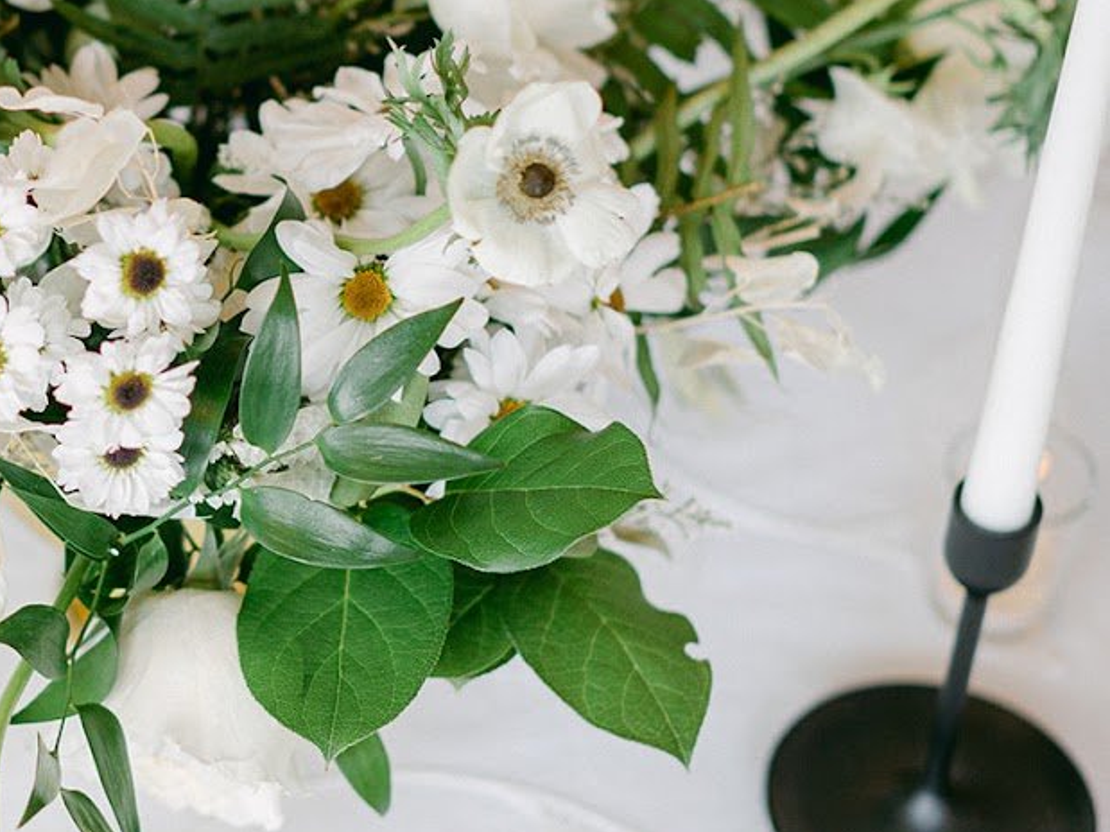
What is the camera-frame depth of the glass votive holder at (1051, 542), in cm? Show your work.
Edge pixels: (1050, 431), (1050, 617)
Physical size parallel to the image plane ≈ 8.1 cm
Size in the image = 617 − 431 = 186 px
Focal length ≈ 2630 px
Distance = focal length × physical size ÷ size in the image = 2630 × 8.1 ÷ 186 = 114.5 cm
